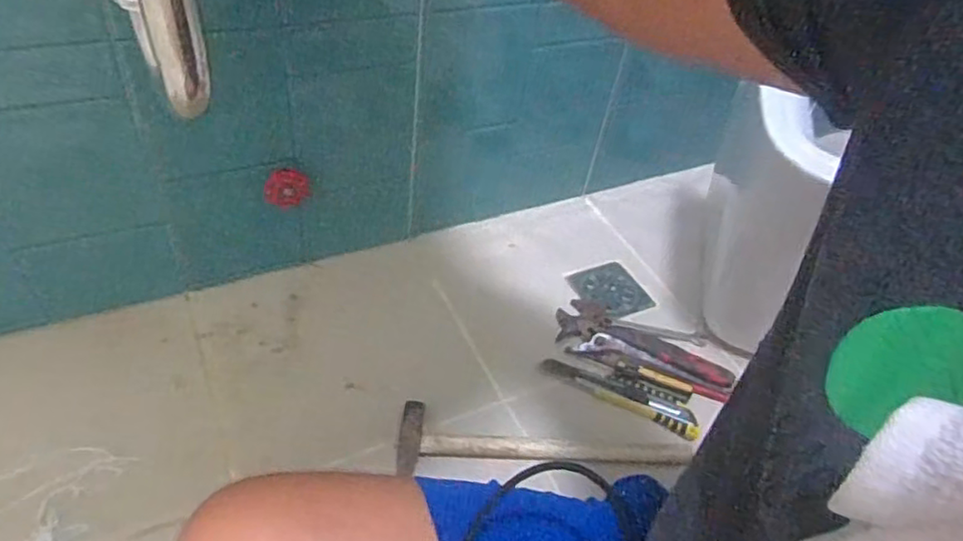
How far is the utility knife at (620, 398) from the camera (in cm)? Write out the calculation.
Edge pixels: (543, 359), (700, 434)
Real span parallel to the image plane ≈ 20.6 cm
Span in the image = sqrt((700 - 543)^2 + (434 - 359)^2) = 174 px
Focal length ≈ 650 px
Distance from the camera = focal length * real span / span in the image = 650 * 20.6 / 174 = 77.0 cm
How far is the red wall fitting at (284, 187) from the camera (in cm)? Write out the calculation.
Edge pixels: (263, 187), (311, 187)
Real span parallel to the image plane ≈ 5.7 cm
Span in the image = 311 - 263 = 48 px
Distance from the camera = focal length * real span / span in the image = 650 * 5.7 / 48 = 77.2 cm
